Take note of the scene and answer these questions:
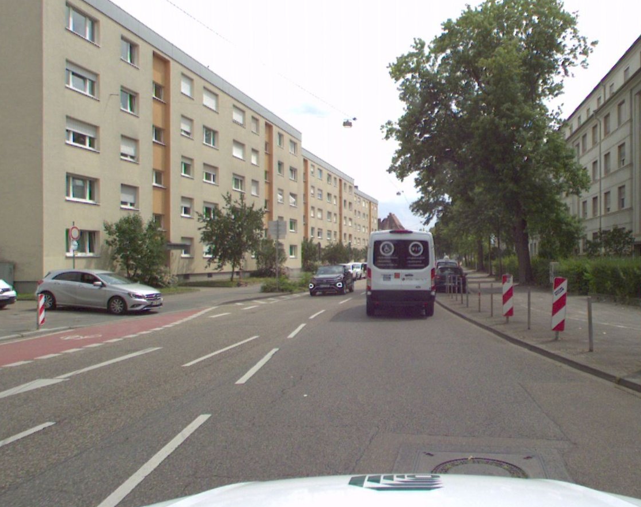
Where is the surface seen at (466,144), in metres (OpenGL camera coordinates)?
(8.67, 6.26, -31.92)

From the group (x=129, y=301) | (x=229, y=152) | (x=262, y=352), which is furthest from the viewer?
(x=229, y=152)

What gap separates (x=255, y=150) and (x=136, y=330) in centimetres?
3868

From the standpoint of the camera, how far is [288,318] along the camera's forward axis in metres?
16.3

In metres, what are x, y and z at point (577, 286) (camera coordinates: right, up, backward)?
(10.66, -1.33, -21.92)

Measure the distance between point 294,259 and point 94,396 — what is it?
178 ft

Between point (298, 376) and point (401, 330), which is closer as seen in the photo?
point (298, 376)

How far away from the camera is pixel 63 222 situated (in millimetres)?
28957

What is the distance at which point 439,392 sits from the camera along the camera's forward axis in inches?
256

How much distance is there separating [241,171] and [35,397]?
42.4 metres

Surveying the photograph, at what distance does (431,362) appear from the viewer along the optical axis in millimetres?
8420

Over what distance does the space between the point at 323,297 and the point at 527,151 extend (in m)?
12.9

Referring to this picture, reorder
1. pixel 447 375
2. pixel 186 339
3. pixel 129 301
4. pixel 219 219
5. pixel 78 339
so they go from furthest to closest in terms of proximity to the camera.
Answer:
pixel 219 219
pixel 129 301
pixel 78 339
pixel 186 339
pixel 447 375

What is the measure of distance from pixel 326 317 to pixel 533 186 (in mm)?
18297

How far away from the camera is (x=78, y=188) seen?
30807mm

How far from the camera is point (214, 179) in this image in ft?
147

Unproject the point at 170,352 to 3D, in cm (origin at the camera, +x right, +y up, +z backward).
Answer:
(-263, -177, -1046)

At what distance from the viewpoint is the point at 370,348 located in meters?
10.00

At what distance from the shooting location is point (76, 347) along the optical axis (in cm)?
1184

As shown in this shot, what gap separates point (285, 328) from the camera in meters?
13.8

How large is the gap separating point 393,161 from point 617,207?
17995 millimetres

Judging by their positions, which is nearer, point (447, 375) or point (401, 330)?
point (447, 375)

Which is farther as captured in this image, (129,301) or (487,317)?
(129,301)
